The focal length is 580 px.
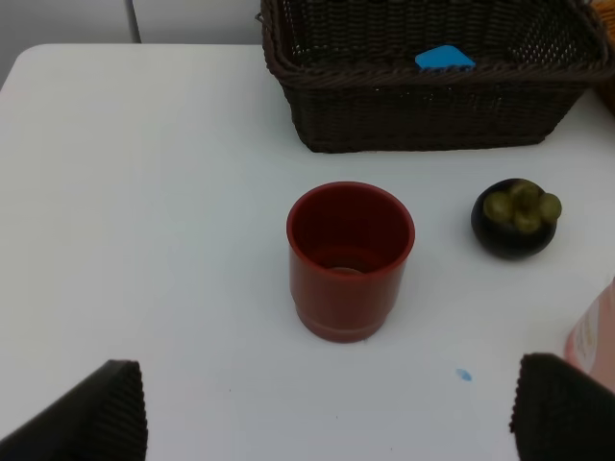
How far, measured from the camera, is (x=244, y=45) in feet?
2.237

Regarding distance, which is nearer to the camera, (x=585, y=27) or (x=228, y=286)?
(x=228, y=286)

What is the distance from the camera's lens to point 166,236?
1.618ft

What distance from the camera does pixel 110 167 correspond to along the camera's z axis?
21.43 inches

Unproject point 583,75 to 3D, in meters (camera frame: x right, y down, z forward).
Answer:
(0.225, -0.124, 0.478)

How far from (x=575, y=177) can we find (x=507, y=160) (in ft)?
0.203

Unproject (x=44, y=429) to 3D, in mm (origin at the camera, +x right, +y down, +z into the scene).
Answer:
(-37, 28, 83)

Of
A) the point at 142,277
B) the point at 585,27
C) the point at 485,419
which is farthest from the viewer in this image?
the point at 585,27

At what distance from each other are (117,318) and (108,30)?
0.409 meters

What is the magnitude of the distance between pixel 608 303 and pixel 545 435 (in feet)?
1.040

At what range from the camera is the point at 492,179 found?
0.549 meters

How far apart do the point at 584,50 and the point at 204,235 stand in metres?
0.390

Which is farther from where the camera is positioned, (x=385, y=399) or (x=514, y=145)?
(x=514, y=145)

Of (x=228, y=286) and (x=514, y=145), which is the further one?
(x=514, y=145)

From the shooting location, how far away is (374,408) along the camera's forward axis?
1.315 ft

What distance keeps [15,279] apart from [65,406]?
1.368 ft

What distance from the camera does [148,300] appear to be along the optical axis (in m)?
0.452

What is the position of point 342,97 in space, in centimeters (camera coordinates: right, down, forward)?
(3.1, -10.9, 48.8)

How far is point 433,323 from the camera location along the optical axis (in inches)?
17.56

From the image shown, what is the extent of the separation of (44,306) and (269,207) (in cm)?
19.6

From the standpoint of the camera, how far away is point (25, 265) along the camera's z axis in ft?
1.541

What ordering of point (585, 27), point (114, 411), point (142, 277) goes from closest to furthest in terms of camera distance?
point (114, 411), point (142, 277), point (585, 27)

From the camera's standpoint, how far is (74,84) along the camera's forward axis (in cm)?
62.4
